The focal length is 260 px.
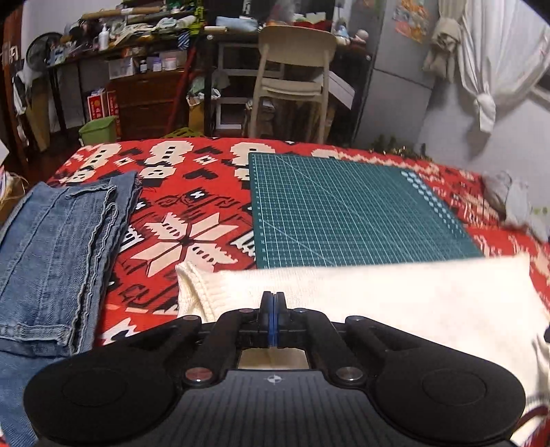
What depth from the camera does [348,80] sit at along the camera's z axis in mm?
1396

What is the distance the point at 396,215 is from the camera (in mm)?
294

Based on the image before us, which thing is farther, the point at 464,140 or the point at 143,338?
the point at 464,140

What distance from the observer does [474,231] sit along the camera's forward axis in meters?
0.300

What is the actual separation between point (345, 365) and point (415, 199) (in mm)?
341

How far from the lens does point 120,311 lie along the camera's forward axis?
163 millimetres

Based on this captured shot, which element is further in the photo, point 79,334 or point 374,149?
point 374,149

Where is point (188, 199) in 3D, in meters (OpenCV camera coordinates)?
(-0.095, -0.044, 0.270)

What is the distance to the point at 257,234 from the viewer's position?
240 millimetres

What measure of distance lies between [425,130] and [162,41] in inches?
74.29

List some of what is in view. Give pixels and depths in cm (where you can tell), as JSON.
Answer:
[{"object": "green cutting mat", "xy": [344, 213], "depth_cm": 28.2}, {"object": "cream knit sweater", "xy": [395, 302], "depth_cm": 17.4}, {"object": "ribbed band", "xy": [206, 292]}]

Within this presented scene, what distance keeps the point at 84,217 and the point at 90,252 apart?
47mm

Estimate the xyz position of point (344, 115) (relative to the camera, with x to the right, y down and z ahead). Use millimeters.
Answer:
(470, -846, 1548)

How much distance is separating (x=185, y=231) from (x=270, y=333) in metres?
0.165

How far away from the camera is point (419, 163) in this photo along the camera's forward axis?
452mm

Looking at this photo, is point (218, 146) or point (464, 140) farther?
point (464, 140)

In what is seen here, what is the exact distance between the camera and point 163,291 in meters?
0.183

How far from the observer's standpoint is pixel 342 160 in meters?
0.392
